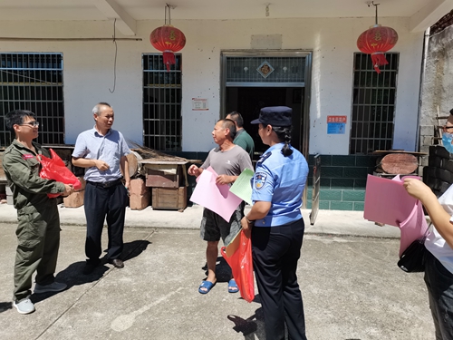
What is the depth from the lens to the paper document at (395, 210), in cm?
169.0
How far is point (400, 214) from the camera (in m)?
1.615
